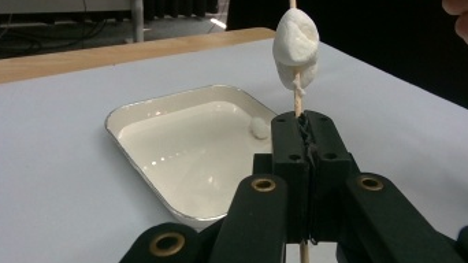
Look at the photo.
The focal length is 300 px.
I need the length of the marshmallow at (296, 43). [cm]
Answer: It measures roughly 3.5 centimeters.
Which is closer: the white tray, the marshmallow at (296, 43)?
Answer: The marshmallow.
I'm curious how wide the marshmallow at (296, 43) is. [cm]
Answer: About 2.0 centimeters across.
